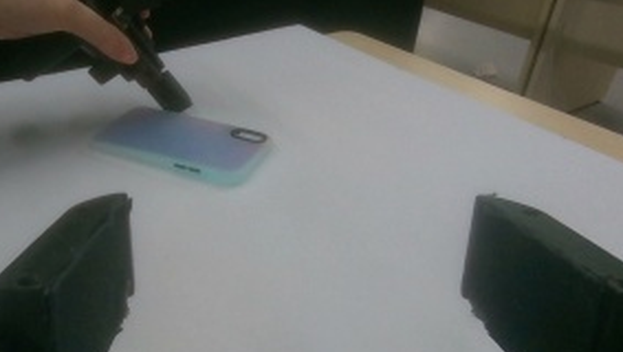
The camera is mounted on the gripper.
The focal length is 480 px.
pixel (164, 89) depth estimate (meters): 0.419
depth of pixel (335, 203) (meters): 0.350
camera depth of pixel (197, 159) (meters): 0.379
